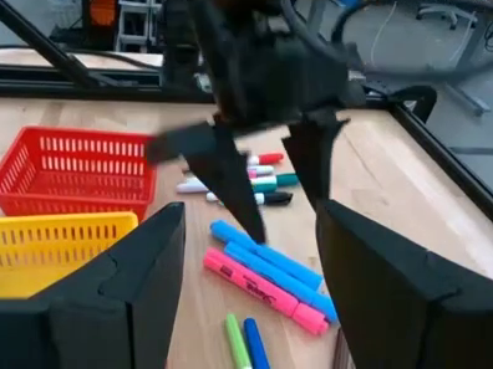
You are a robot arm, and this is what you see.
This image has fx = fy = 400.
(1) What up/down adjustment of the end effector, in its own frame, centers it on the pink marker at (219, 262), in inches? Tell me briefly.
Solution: It's 7 inches down in the gripper's frame.
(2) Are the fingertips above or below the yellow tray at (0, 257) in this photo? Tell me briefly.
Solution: In the photo, the fingertips are above the yellow tray at (0, 257).
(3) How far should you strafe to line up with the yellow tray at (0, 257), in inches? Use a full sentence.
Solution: To be in line with the yellow tray at (0, 257), the fingertips should slide 8 inches to the left.
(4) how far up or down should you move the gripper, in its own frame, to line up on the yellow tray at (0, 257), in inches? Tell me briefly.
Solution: Move the gripper 6 inches down.
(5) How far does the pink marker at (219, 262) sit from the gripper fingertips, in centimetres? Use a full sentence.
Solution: The Euclidean distance from the gripper fingertips to the pink marker at (219, 262) is 28 centimetres.
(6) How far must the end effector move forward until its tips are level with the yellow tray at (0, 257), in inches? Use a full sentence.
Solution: Only counting the approach direction, the yellow tray at (0, 257) is forward of the fingertip plane by 8 inches.
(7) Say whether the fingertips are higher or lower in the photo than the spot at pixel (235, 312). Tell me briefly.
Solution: The fingertips are higher in the photo.
